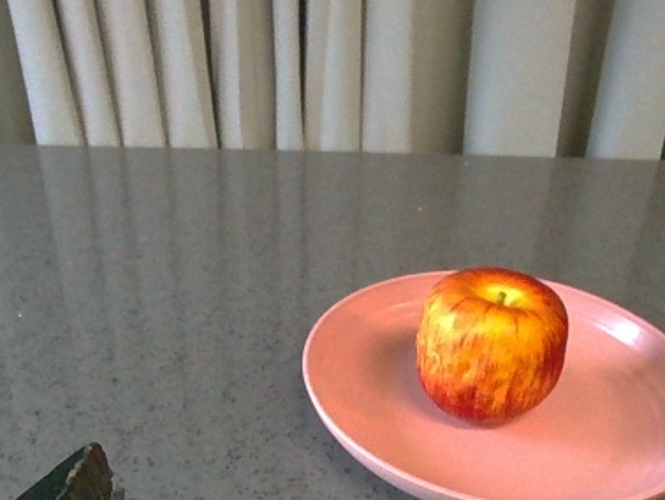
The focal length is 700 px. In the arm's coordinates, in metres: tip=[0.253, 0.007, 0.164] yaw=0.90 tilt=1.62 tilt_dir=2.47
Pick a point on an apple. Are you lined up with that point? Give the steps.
Apple: pixel (493, 331)
Where the gripper would land, going straight down: below the image
Error right in the image ≈ 0.065 m
Error up in the image ≈ 0.184 m
Image right, in the arm's axes = (cos(yaw), sin(yaw)) = (cos(0.90), sin(0.90)) = (0.622, 0.783)
Image up, in the arm's axes = (-sin(yaw), cos(yaw)) = (-0.783, 0.622)
Move = error right × image right + error up × image up = 0.065 × (0.622, 0.783) + 0.184 × (-0.783, 0.622) = (-0.104, 0.165) m
Target = tip + move = (0.253, 0.007) + (-0.104, 0.165) = (0.149, 0.172) m
Length of the move = √((-0.104)² + 0.165²) = 0.195 m
Lined up (within 0.02 m)? 0.195 ≥ 0.02, so no
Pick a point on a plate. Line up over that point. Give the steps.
Plate: pixel (621, 432)
Where the gripper would land, going straight down: below the image
Error right in the image ≈ 0.135 m
Error up in the image ≈ 0.187 m
Image right, in the arm's axes = (cos(yaw), sin(yaw)) = (cos(0.90), sin(0.90)) = (0.622, 0.783)
Image up, in the arm's axes = (-sin(yaw), cos(yaw)) = (-0.783, 0.622)
Move = error right × image right + error up × image up = 0.135 × (0.622, 0.783) + 0.187 × (-0.783, 0.622) = (-0.062, 0.222) m
Target = tip + move = (0.253, 0.007) + (-0.062, 0.222) = (0.191, 0.229) m
Length of the move = √((-0.062)² + 0.222²) = 0.230 m
Lined up before the move (within 0.02 m)? 0.230 ≥ 0.02, so no
